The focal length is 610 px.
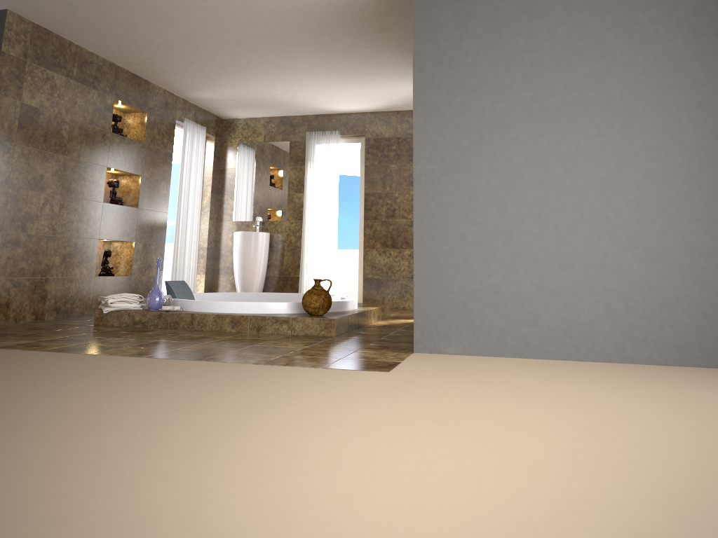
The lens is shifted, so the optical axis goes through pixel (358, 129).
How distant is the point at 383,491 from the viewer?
1352mm

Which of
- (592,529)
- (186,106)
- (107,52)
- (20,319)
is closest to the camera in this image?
(592,529)

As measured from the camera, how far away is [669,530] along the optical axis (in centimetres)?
117

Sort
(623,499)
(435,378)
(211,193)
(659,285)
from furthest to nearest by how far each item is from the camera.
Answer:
(211,193)
(659,285)
(435,378)
(623,499)

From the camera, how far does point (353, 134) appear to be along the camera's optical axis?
8.02 meters

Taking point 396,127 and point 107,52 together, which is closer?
point 107,52

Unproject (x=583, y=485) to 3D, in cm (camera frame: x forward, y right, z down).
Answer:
(141, 52, 83)

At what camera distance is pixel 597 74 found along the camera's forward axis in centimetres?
366

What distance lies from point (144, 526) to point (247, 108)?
696 centimetres

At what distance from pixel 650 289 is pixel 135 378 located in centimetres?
268

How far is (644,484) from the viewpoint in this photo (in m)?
1.42

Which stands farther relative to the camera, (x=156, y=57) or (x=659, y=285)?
(x=156, y=57)

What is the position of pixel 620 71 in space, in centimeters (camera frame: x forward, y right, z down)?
(363, 157, -35)

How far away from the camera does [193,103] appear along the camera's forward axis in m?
7.75

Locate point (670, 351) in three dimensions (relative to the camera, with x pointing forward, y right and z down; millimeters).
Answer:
(3247, 1670, 1188)

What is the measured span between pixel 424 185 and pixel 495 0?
1.29 m

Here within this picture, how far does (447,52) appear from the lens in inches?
155

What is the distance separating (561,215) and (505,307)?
0.62 metres

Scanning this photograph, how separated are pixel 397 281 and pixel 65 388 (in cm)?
538

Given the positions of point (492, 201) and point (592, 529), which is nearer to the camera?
point (592, 529)

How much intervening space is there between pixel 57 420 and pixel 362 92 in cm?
551

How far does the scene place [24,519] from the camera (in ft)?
3.85

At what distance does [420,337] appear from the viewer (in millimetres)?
3583
